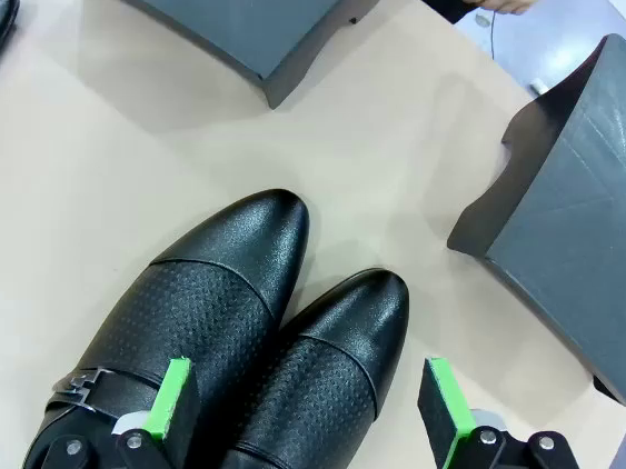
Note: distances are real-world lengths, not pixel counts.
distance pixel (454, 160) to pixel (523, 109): 10 centimeters
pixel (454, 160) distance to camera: 31 centimeters
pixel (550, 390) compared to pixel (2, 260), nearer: Pixel (2, 260)
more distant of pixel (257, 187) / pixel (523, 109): Pixel (523, 109)
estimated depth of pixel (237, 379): 19 centimeters
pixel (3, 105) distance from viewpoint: 25 centimeters
